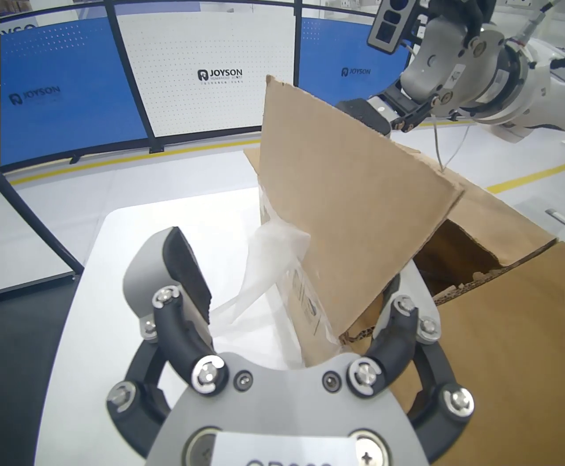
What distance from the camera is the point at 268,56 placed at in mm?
1923

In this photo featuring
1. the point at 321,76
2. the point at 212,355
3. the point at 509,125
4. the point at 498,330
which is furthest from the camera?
the point at 321,76

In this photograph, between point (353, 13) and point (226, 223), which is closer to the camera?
point (226, 223)

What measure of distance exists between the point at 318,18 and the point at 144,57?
158.0cm

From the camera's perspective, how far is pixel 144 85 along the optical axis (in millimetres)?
1715

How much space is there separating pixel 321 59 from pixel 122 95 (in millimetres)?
1891

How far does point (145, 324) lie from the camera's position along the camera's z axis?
7.7 centimetres

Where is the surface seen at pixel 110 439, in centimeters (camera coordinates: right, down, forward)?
(-19.5, 22.9, 20.8)

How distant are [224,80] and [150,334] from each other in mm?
2430

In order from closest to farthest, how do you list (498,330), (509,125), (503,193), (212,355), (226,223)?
1. (212,355)
2. (498,330)
3. (509,125)
4. (226,223)
5. (503,193)

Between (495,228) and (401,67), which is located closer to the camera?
(495,228)

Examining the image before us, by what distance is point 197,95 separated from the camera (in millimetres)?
1921

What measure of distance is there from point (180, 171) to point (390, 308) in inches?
80.90

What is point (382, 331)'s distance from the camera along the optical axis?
0.076 meters

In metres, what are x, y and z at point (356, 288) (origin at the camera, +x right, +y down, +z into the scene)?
(0.040, 0.031, 0.118)

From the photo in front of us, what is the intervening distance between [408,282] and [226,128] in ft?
8.208

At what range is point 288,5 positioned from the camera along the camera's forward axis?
1.701 meters

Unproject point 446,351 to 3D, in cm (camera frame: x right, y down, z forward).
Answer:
(10.3, 7.6, 13.0)

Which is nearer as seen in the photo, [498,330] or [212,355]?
[212,355]

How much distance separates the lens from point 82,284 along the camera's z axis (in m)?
0.339

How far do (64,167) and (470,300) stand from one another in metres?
2.751

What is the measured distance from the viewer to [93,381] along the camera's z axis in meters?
0.246

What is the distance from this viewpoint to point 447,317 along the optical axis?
5.78 inches
